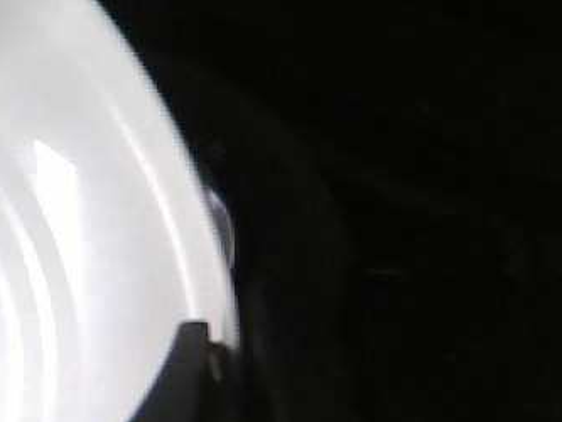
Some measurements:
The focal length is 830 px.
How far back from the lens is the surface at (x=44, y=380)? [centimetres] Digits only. 12.1
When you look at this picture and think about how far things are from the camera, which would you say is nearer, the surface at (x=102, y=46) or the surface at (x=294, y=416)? surface at (x=294, y=416)
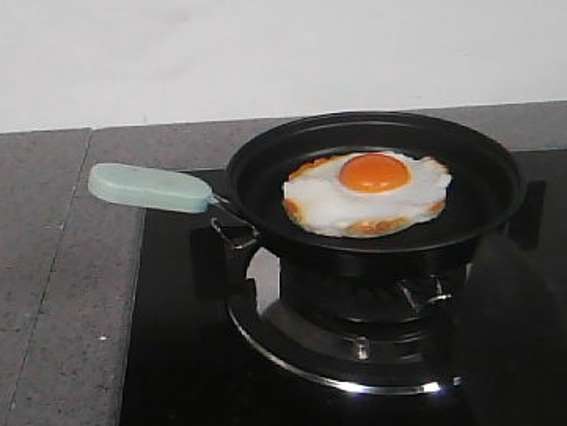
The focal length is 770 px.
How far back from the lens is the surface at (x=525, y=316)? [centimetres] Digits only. 9.3
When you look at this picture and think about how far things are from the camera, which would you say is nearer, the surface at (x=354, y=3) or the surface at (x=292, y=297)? surface at (x=292, y=297)
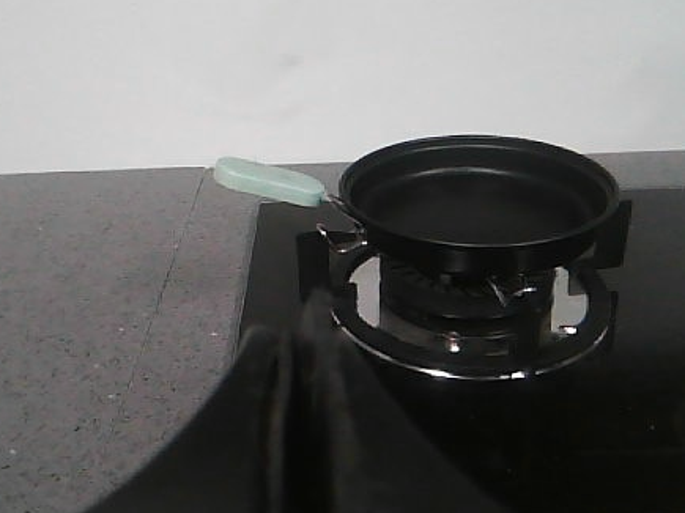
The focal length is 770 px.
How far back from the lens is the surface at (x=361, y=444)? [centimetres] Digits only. 8.5
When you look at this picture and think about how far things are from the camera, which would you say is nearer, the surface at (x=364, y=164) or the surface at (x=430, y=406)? surface at (x=430, y=406)
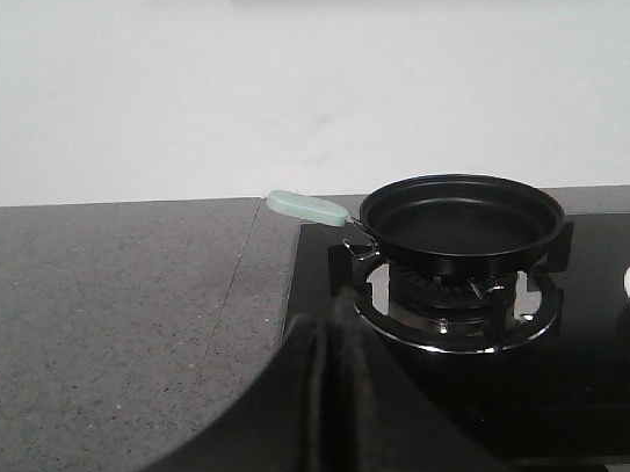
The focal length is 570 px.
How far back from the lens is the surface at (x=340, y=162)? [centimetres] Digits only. 75.3
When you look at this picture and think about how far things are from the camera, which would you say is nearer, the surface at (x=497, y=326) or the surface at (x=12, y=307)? surface at (x=497, y=326)
